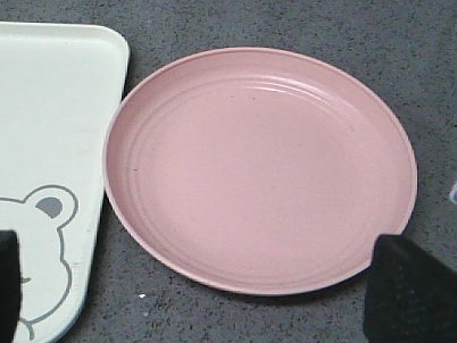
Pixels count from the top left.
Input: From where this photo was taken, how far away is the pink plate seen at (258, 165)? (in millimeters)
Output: About 383 millimeters
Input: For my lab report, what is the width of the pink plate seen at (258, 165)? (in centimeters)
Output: About 19.3 centimeters
